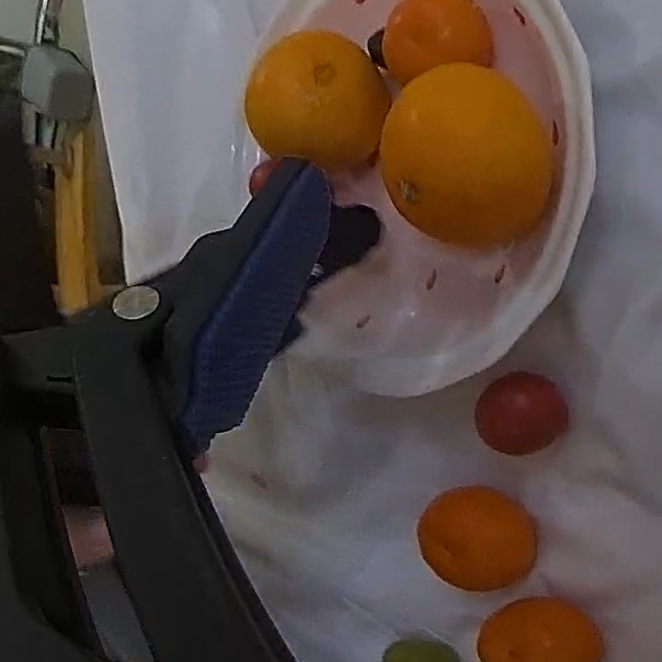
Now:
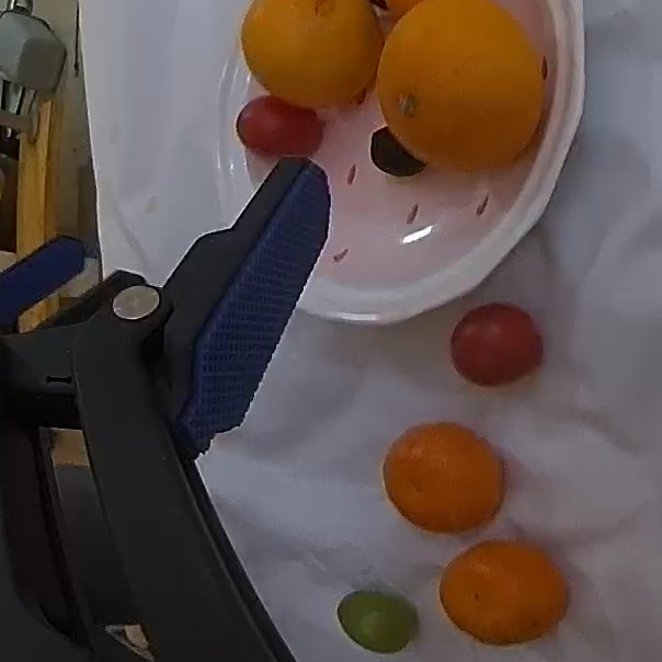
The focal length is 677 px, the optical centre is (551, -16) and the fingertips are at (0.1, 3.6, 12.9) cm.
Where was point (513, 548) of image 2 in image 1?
[548, 605]
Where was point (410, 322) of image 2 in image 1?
[437, 393]
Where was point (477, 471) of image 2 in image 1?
[510, 532]
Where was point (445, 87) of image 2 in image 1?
[446, 172]
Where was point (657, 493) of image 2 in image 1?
out of view
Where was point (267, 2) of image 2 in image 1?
[268, 71]
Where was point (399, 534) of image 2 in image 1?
[437, 590]
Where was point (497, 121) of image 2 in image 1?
[504, 197]
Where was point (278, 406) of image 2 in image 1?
[315, 465]
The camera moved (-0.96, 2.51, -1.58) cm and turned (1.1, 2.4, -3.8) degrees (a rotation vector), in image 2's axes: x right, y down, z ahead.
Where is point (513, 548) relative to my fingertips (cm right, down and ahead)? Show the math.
Match in image 1: (548, 605)
Lens distortion: too large to triangulate
Estimated depth: about 17.0 cm
Right of the camera: about -1.3 cm
Down from the camera: about 19.2 cm
From the fingertips = (right, down, depth) - fingertips = (-1.3, 19.2, 17.0) - (0.1, 3.6, 12.9) = (-1.4, 15.6, 4.1) cm
Would the fingertips close on that exact spot? no
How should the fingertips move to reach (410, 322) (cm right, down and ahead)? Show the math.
Match in image 1: (437, 393)
Lens distortion: too large to triangulate
Estimated depth: about 24.2 cm
Right of the camera: about -5.6 cm
Down from the camera: about 13.5 cm
From the fingertips = (right, down, depth) - fingertips = (-5.6, 13.5, 24.2) - (0.1, 3.6, 12.9) = (-5.7, 9.9, 11.3) cm
Would the fingertips close on that exact spot? no
